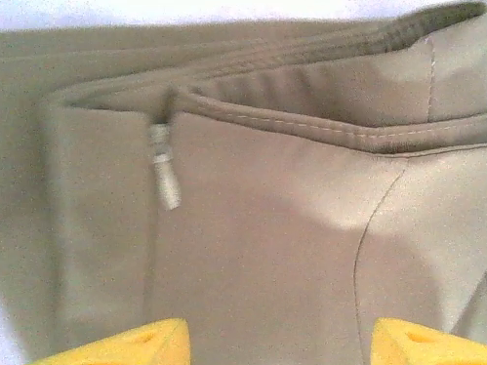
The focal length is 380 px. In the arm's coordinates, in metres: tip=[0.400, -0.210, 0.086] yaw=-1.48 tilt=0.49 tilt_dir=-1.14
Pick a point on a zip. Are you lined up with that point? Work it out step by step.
Zip: pixel (169, 189)
Where the gripper would land: (214, 254)
Gap right in the image ≈ -0.013 m
Gap up in the image ≈ 0.025 m
Image right, in the arm's axes = (cos(yaw), sin(yaw)) = (cos(-1.48), sin(-1.48)) = (0.091, -0.996)
Image up, in the arm's axes = (-sin(yaw), cos(yaw)) = (0.996, 0.091)
Move = gap right · image right + gap up · image up = -0.013 · (0.091, -0.996) + 0.025 · (0.996, 0.091) = (0.024, 0.015) m
Goal = tip + move = (0.400, -0.210) + (0.024, 0.015) = (0.424, -0.195) m
Length of the move = √(0.024² + 0.015²) = 0.028 m
Lined up (within 0.02 m)? 0.028 ≥ 0.02, so no
